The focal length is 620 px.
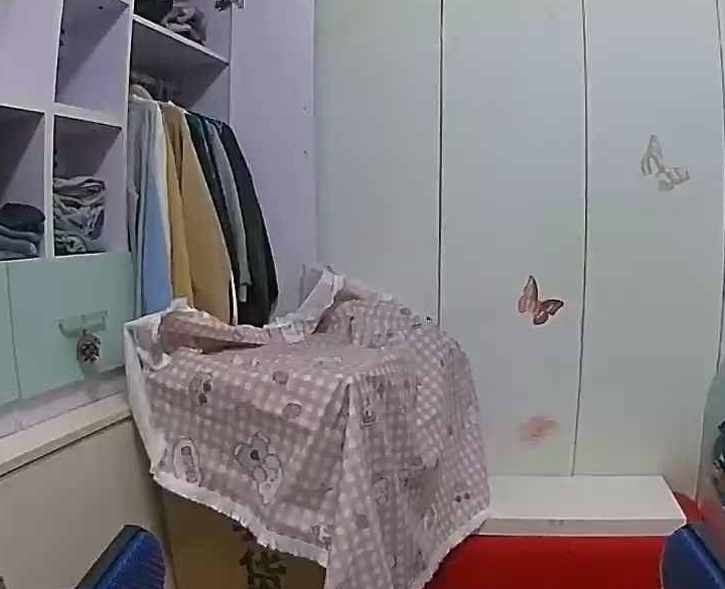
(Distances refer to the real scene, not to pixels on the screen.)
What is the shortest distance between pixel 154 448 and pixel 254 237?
0.713 m

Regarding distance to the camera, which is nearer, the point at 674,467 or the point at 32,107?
the point at 32,107

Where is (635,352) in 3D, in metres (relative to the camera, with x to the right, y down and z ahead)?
(0.750, 0.152, 1.595)

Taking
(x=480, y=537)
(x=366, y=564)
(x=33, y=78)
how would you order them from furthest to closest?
(x=480, y=537) → (x=33, y=78) → (x=366, y=564)

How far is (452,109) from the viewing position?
1.680m

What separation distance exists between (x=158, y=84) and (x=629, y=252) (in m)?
1.407

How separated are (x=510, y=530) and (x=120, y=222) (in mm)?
1158

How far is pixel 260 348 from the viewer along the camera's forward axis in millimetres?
1366

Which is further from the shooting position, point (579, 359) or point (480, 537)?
point (579, 359)

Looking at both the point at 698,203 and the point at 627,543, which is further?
the point at 698,203

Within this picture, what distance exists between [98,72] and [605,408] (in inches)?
61.90

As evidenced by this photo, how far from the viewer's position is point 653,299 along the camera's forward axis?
5.156 feet

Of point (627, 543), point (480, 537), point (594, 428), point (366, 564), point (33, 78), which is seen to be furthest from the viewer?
point (594, 428)

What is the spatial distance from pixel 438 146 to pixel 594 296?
1.957 ft

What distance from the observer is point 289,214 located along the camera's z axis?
1.744 meters

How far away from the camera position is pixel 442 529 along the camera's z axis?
1.343m

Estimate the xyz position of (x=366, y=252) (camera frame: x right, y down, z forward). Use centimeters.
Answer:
(0.9, -12.0, 176.9)

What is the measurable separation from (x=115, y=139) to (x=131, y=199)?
0.143 metres

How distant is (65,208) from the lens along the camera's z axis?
1.178m

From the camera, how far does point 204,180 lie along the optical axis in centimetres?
146.6

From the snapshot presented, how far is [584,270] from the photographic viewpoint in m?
1.619

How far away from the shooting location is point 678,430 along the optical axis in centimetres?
157.2

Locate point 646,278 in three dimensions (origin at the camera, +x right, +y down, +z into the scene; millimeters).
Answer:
(769, -56, 1571)
